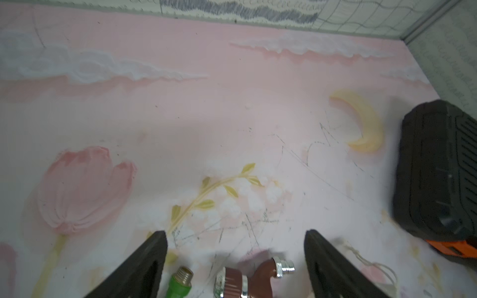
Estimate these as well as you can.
- What left-right shift would put the TCP in line with the green fitting, in mm?
- 68 mm left
- Horizontal and vertical move so the jaws point at the brown tap, in mm?
- 1 mm left, 144 mm down
- Ignoring left-right and up-down, how far ahead of the fingers along the gripper's axis is the brown tap, in mm?
- roughly 45 mm
- How far ahead of your fingertips is the green fitting, counting only the way the gripper faces, in mm?
- roughly 49 mm
